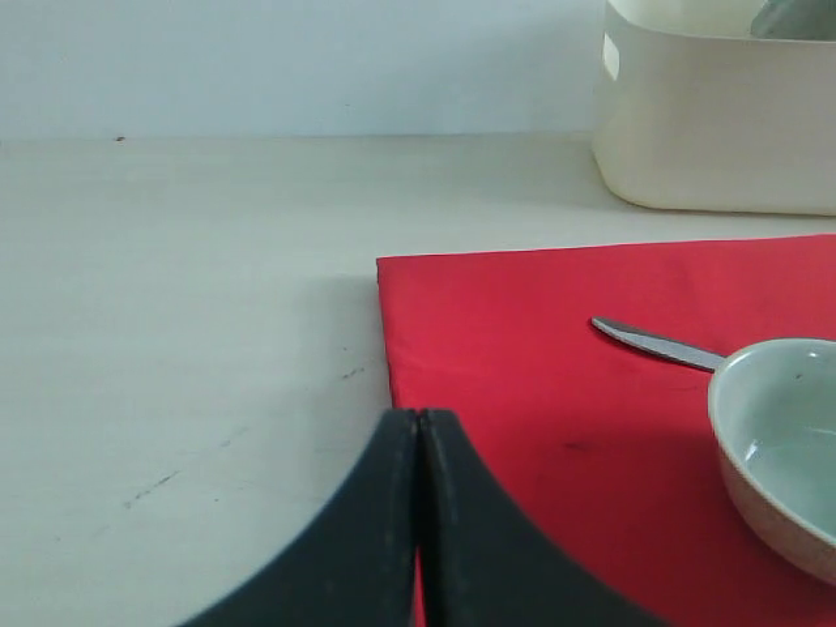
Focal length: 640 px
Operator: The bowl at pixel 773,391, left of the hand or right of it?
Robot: Right
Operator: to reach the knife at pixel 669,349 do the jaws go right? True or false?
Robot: True
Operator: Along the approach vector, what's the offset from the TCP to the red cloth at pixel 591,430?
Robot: Roughly 176 mm
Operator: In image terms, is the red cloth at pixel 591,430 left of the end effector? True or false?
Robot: False
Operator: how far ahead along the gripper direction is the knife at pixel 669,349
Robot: Roughly 226 mm
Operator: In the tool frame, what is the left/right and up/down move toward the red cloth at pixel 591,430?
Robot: Right: 86 mm / down: 110 mm
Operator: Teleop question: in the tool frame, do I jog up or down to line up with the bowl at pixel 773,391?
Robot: Down
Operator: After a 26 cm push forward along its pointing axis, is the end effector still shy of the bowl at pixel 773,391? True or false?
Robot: False
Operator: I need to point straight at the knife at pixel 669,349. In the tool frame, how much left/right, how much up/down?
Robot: Right: 141 mm / down: 89 mm
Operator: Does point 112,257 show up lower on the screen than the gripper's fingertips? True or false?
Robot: False
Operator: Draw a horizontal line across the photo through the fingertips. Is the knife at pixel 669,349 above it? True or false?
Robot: True
